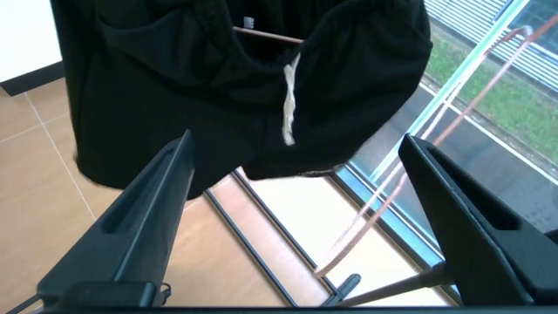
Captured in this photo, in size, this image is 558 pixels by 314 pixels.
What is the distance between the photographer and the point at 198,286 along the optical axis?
1.060 metres

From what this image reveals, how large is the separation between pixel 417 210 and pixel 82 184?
58.17 inches

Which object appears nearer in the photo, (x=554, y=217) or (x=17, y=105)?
(x=554, y=217)

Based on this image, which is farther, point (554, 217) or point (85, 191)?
point (85, 191)

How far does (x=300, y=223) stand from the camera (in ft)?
3.951

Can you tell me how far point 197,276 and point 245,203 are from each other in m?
0.343

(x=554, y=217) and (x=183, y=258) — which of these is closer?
(x=554, y=217)

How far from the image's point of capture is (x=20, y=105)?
141.2 cm

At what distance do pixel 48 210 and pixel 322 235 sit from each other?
116.5 cm

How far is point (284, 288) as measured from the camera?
107.8 cm

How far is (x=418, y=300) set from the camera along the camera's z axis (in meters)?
1.102

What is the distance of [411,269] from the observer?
1.153 m

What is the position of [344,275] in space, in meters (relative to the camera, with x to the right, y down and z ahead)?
(0.272, 0.469, 1.122)

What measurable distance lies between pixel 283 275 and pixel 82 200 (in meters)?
0.927

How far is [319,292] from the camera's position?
1.086 m

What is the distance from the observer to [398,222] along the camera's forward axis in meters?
1.215

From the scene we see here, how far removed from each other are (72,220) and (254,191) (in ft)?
2.522

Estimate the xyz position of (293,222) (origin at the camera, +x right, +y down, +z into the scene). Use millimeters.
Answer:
(70, 277, 1204)

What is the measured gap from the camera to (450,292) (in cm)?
111.1

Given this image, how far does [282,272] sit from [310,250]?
14.7cm

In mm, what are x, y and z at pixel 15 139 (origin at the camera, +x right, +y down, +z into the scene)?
(-1257, -87, 1332)
